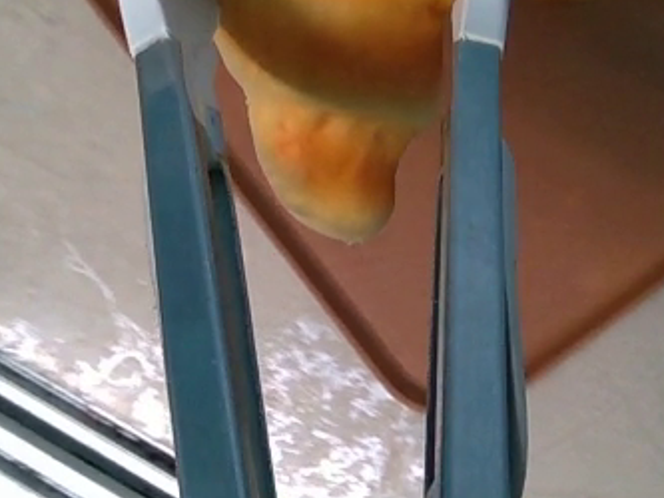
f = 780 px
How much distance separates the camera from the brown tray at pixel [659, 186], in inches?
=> From the viewpoint of this photo, the brown tray at pixel [659, 186] is 12.1 inches away.
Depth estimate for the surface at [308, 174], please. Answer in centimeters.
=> Measured from the camera, the surface at [308, 174] is 16.7 centimeters away.
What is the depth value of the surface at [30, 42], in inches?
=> The camera is separated from the surface at [30, 42] by 13.4 inches.
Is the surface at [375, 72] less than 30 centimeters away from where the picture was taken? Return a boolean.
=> true
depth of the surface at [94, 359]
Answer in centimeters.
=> The estimated depth of the surface at [94, 359] from the camera is 33.4 centimeters.
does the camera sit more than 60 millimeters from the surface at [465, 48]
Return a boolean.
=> true
